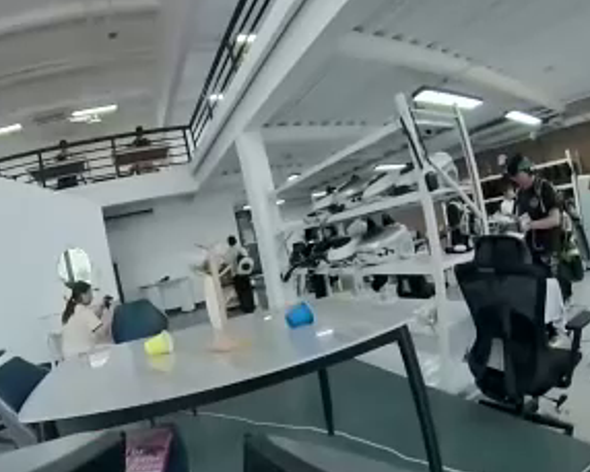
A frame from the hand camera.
deeper object, point (425,79) vs point (170,297): point (170,297)
the blue cup near (296,316)-the yellow cup near (159,345) closer to camera: yellow cup
range to the mug tree near (213,310) (meters): 1.18
point (454,312) camera depth (meters): 2.16
nearer of point (42,118) and point (124,186): point (124,186)
